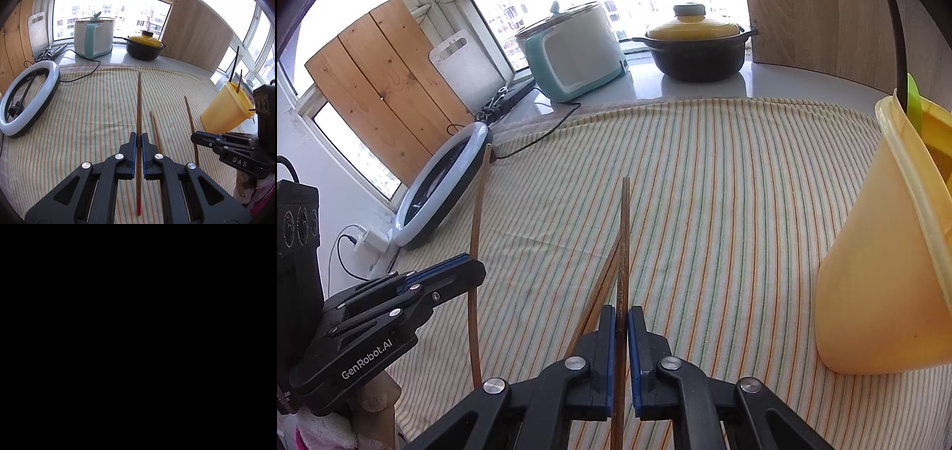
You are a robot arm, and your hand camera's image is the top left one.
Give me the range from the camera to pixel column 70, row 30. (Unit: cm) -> 36.3 centimetres
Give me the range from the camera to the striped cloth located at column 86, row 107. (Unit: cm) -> 21.0 centimetres
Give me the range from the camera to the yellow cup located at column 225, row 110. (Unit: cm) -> 18.6 centimetres
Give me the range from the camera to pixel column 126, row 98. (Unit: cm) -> 25.3 centimetres
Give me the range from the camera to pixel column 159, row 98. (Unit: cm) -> 28.2 centimetres
